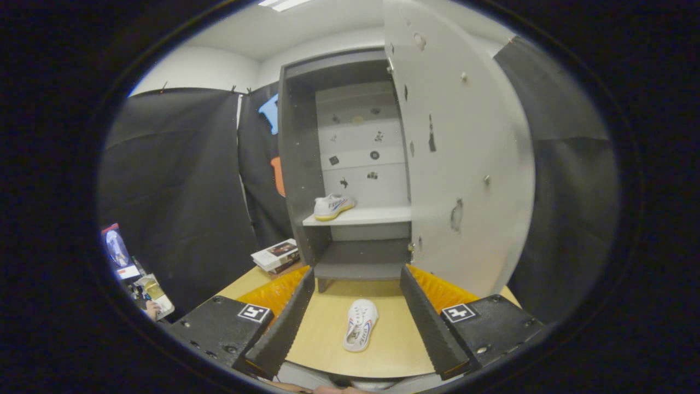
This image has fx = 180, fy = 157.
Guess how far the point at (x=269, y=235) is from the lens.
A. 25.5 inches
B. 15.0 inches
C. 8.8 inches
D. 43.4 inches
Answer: D
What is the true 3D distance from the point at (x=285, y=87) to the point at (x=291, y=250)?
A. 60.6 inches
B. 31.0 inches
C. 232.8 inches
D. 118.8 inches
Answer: B
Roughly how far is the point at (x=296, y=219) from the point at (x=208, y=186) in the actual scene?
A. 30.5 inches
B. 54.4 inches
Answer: A
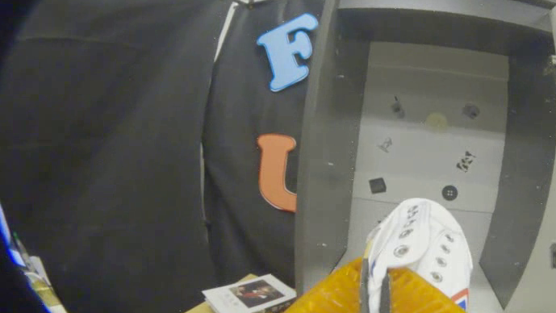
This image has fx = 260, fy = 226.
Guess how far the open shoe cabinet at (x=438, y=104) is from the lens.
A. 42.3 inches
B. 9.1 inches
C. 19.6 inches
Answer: C
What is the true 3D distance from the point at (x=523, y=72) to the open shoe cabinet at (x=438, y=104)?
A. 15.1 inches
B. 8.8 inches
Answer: B
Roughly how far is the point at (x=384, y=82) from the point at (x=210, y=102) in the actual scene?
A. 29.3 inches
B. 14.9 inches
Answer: A
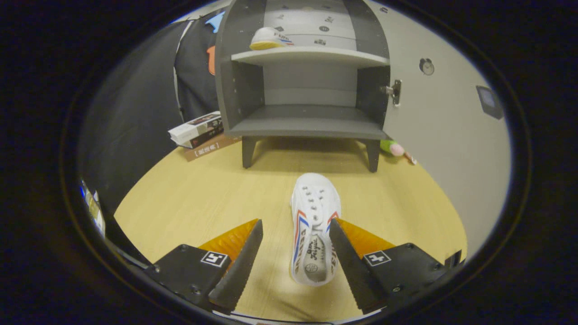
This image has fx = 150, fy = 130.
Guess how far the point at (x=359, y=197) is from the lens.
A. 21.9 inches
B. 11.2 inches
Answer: B
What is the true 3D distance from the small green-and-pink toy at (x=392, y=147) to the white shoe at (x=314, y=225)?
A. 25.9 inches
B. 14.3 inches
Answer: B
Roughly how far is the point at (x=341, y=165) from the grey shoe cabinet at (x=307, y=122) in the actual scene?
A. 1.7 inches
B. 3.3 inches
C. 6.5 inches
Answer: C
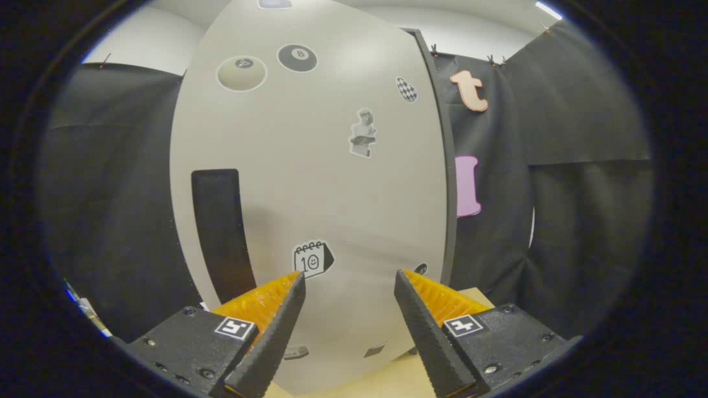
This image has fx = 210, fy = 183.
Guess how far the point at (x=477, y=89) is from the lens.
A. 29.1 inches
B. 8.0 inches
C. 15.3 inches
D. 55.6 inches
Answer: A
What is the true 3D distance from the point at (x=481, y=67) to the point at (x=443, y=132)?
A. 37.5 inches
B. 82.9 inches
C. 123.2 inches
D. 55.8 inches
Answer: A
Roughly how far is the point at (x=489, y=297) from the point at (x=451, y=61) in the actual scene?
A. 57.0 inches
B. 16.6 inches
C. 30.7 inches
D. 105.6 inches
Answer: A
